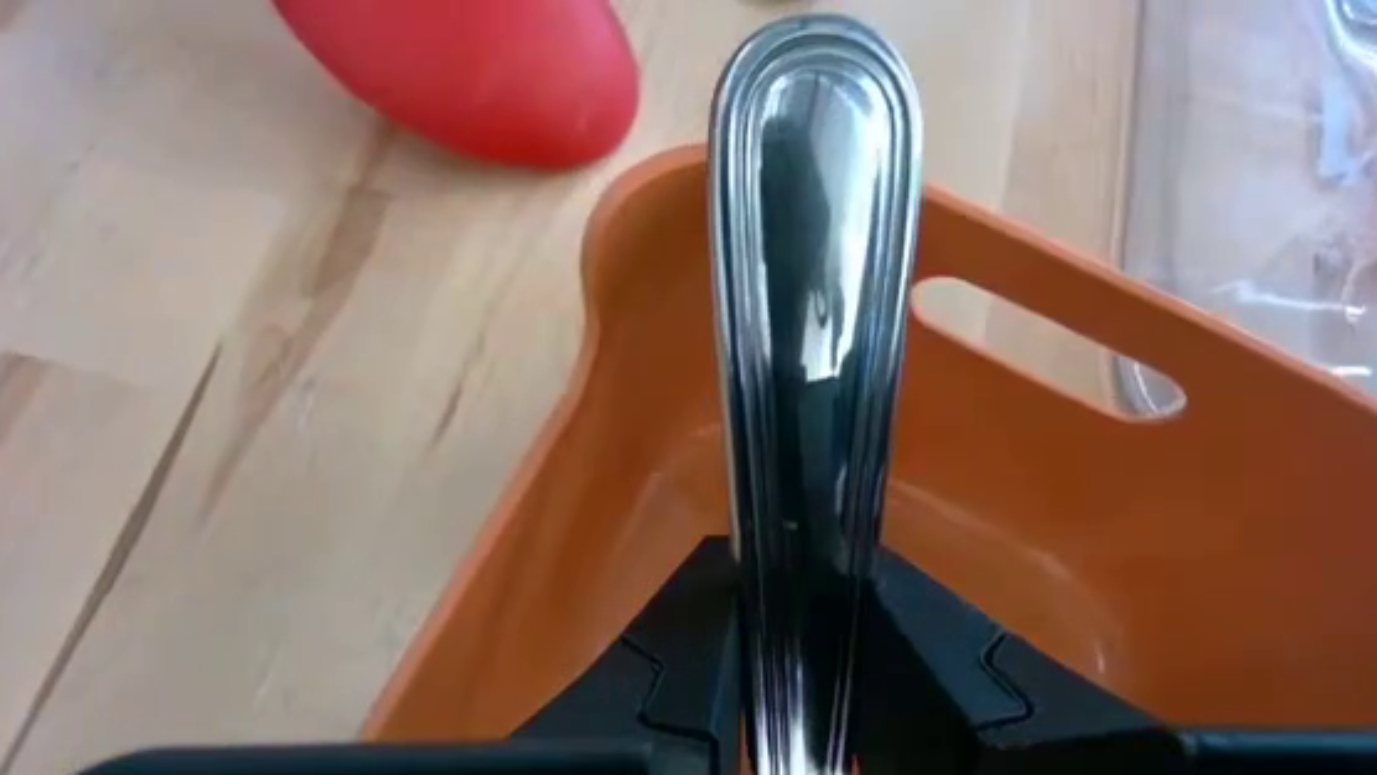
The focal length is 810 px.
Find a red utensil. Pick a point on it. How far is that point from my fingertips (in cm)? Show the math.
Where the fingertips would meet: pixel (804, 579), depth ≈ 10.9 cm
Red utensil: pixel (506, 75), depth ≈ 19.2 cm
Ahead = object depth − fingertip depth = 19.2 − 10.9 = 8.3 cm
Right of the fingertips ≈ -6.3 cm
Down from the fingertips ≈ -10.6 cm
Straight-line distance = √(ahead² + right² + down²) = √(8.3² + (-6.3)² + (-10.6)²) = 14.9 cm
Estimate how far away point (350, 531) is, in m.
0.17
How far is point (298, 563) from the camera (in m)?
0.17
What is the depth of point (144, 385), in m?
0.18
